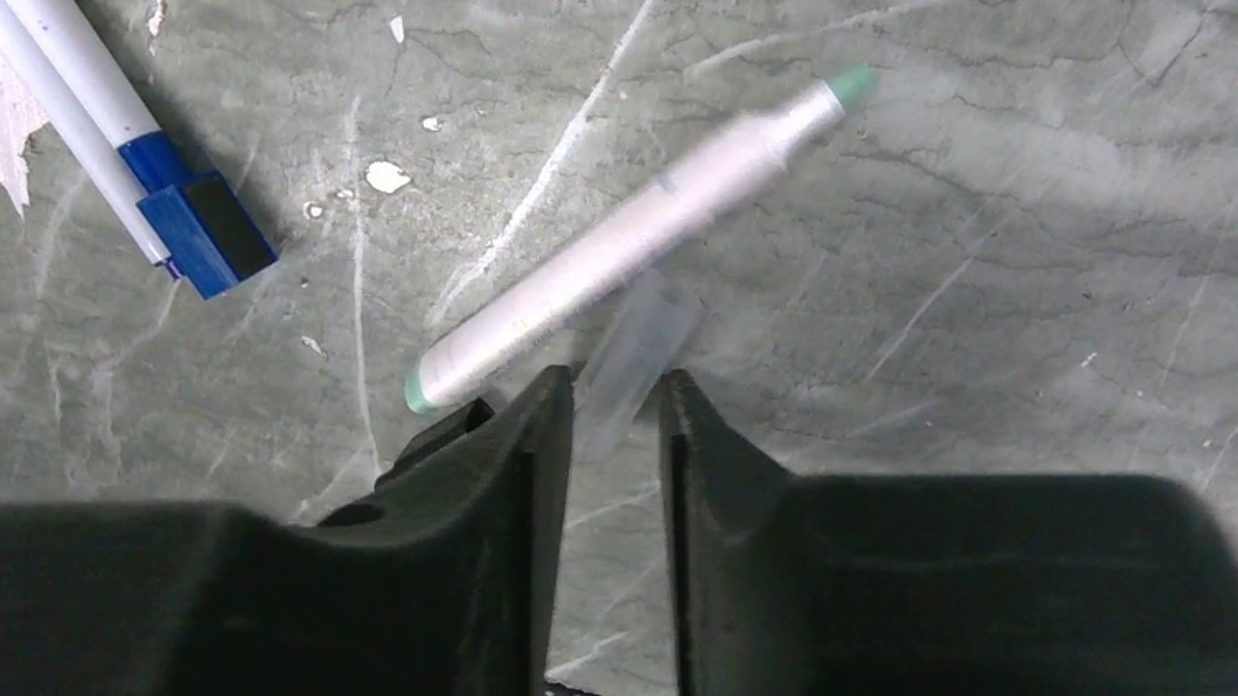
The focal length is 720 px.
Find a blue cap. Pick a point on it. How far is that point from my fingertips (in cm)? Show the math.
Where the fingertips would meet: at (616, 387), depth ≈ 14.9 cm
Blue cap: at (196, 216), depth ≈ 13.9 cm
Ahead = object depth - fingertip depth = 13.9 - 14.9 = -1.0 cm
Right of the fingertips ≈ -8.2 cm
Down from the fingertips ≈ -3.4 cm
Straight-line distance = √(ahead² + right² + down²) = √((-1.0)² + (-8.2)² + (-3.4)²) = 8.9 cm
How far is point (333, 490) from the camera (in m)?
0.181
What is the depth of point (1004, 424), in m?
0.148
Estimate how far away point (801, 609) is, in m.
0.038
